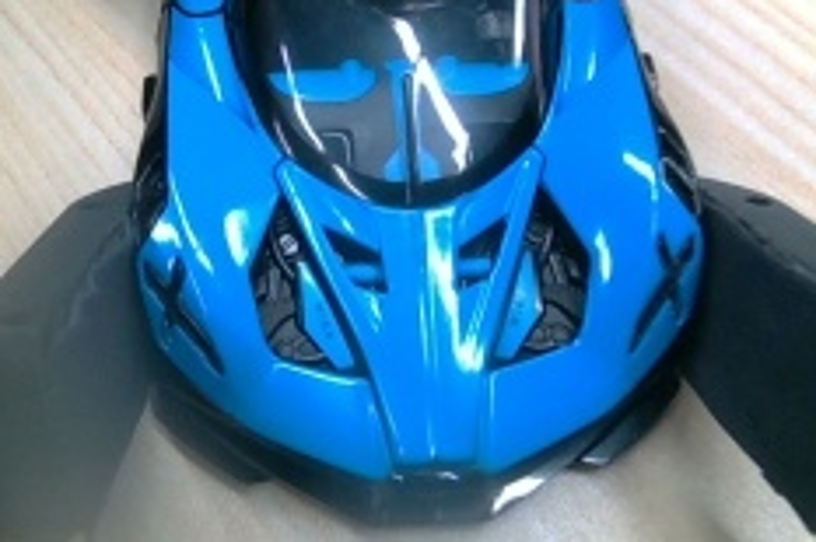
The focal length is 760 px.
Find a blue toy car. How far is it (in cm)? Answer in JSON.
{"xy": [422, 257], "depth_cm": 7.5}
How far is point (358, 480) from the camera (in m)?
0.08
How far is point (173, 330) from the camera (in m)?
0.08
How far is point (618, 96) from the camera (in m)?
0.08
